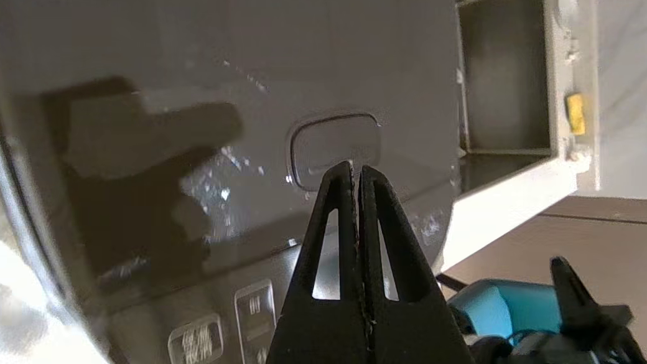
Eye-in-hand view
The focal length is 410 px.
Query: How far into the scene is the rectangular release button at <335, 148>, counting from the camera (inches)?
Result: 8.3 inches
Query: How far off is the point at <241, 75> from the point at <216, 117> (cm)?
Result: 2.2 centimetres
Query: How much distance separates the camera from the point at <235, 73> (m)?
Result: 0.175 metres
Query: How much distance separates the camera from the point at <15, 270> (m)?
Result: 0.277 metres
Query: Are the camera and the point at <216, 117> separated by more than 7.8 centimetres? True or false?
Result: true
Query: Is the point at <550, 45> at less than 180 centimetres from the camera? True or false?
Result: true
